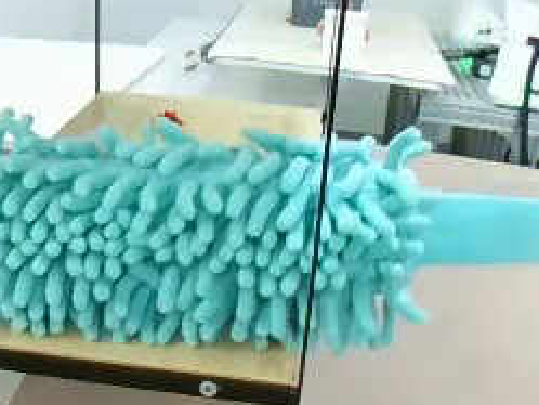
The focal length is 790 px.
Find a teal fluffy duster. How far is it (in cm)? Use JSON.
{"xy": [167, 237], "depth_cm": 31.8}
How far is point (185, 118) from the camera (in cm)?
61.8
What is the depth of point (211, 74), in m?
2.054
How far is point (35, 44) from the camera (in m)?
1.519
